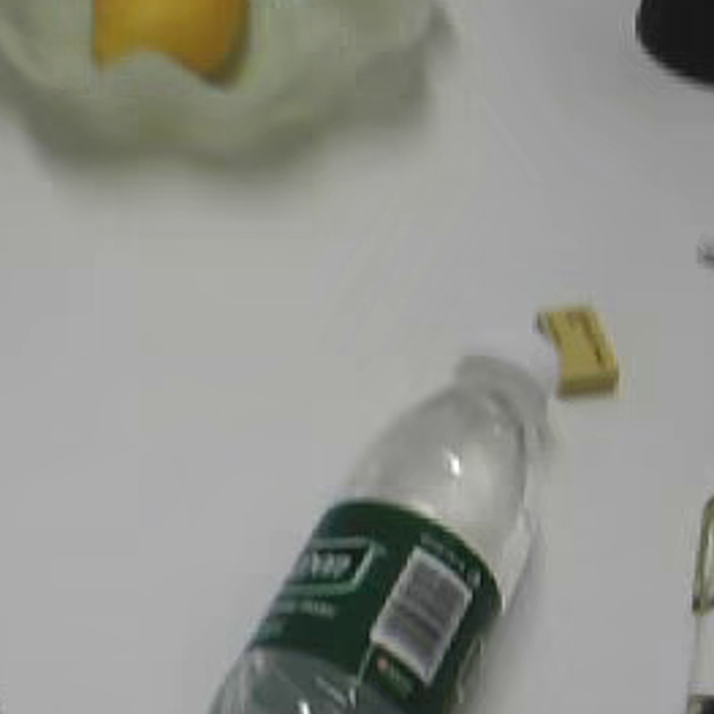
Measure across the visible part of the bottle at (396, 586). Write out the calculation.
Actual span ~ 5.4 cm
Opposite edges: (309, 542), (486, 631)
Span in pixels = sqrt((486 - 309)**2 + (631 - 542)**2) = 198 px
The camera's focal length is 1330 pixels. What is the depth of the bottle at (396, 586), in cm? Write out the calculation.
Depth = focal length * actual span / span in pixels = 1330 * 5.4 / 198 = 36.3 cm
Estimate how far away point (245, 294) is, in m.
0.491
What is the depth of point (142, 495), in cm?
43.2
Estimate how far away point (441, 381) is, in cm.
46.9
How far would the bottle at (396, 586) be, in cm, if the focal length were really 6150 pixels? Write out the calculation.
Depth = focal length * actual span / span in pixels = 6150 * 5.4 / 198 = 167.7 cm
